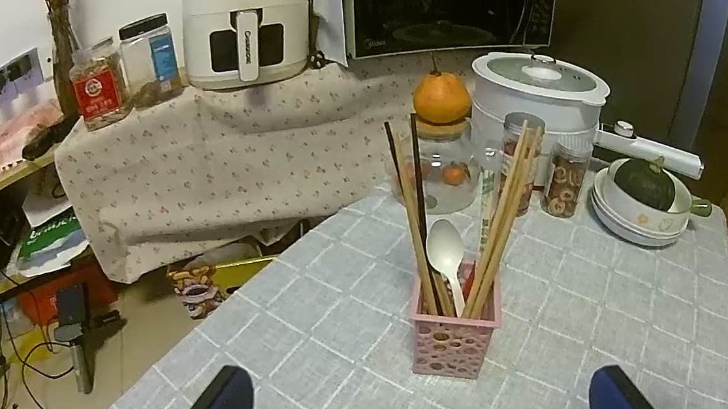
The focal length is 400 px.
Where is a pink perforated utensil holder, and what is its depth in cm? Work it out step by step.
Location: (446, 345)
Edge pixels: (413, 327), (497, 328)
Size in the image = √((497 − 413)² + (328 − 327)²) = 84 px
Real size ≈ 7.2 cm
Distance = focal length × real size / size in the image = 400 × 7.2 / 84 = 34.3 cm
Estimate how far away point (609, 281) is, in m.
0.497
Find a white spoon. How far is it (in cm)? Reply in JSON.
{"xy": [443, 242], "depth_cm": 36.1}
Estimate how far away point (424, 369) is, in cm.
39.0
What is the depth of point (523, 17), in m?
0.687
